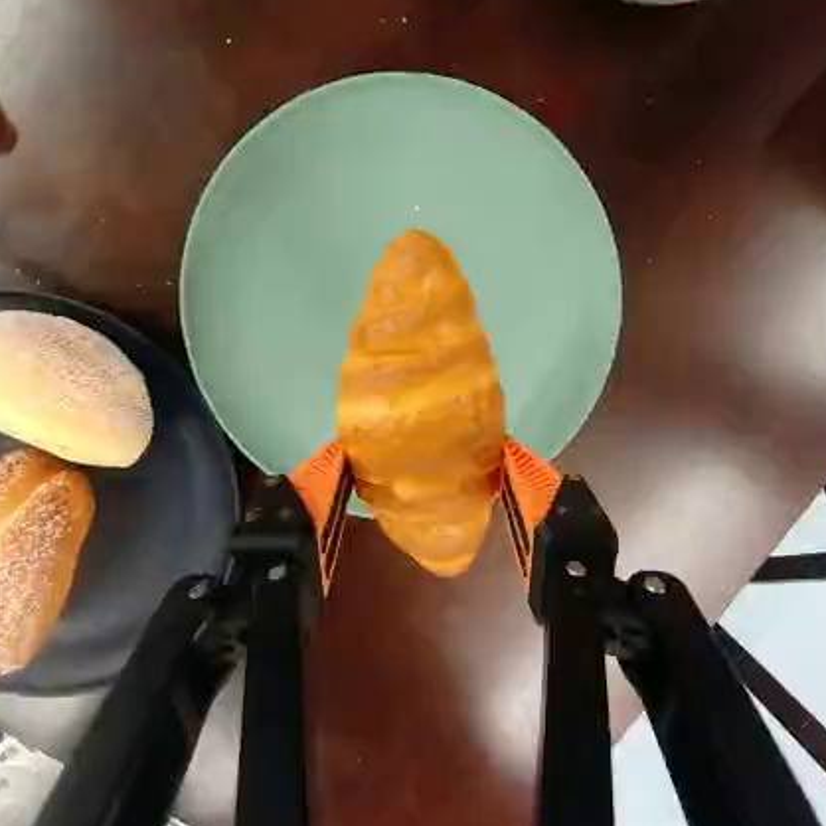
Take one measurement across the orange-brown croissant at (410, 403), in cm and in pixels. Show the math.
True size ~ 5.8 cm
Endpoints: (338, 403), (502, 403)
Size in pixels = 502 - 338 = 164 px
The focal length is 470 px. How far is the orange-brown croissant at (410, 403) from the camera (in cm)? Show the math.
Distance = focal length * true size / size in pixels = 470 * 5.8 / 164 = 16.6 cm
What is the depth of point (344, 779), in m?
0.33
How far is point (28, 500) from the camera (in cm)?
25.0
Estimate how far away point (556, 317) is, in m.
0.27
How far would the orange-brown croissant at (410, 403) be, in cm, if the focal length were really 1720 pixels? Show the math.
Distance = focal length * true size / size in pixels = 1720 * 5.8 / 164 = 60.8 cm
